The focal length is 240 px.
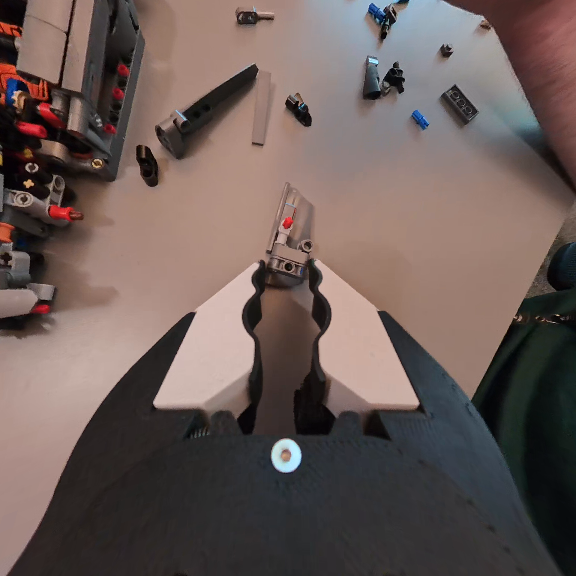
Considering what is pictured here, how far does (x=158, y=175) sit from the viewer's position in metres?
0.150

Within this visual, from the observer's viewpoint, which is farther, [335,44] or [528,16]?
[335,44]

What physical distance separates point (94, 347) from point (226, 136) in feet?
0.499

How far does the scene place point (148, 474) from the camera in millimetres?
46

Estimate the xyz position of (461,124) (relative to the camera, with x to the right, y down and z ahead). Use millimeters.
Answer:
(144, -136, 201)

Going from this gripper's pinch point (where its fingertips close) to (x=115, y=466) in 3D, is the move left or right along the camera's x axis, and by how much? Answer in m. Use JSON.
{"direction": "left", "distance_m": 0.037}

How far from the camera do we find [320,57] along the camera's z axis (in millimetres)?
184

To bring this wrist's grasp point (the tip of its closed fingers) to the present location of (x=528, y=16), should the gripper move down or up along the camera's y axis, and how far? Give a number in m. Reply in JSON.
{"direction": "up", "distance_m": 0.146}

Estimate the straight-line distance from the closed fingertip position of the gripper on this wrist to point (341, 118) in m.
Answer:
0.122

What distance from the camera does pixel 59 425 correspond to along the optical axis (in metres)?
0.125

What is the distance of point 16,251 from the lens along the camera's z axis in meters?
0.117

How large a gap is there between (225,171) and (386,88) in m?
0.142

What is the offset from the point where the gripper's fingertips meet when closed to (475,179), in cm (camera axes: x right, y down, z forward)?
(15.3, -7.2, 4.5)

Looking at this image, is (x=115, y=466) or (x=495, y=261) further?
(x=495, y=261)

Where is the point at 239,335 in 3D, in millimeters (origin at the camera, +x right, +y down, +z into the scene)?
(-17, 16, 83)

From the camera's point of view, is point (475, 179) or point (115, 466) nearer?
point (115, 466)

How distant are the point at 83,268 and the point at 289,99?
16.9 centimetres

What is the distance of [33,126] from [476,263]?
0.278 m

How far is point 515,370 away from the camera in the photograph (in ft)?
0.586

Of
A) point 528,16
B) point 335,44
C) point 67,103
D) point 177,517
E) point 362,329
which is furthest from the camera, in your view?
point 335,44

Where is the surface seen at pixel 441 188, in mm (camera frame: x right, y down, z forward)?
(120, -78, 189)

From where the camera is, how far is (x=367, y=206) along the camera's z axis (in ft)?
0.575

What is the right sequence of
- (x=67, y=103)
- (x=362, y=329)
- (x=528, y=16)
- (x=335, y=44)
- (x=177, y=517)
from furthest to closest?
(x=335, y=44), (x=528, y=16), (x=67, y=103), (x=362, y=329), (x=177, y=517)

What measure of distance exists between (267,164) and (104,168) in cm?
9.5

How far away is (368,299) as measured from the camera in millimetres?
166

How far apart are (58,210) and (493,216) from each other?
0.953ft

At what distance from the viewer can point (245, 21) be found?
0.570ft
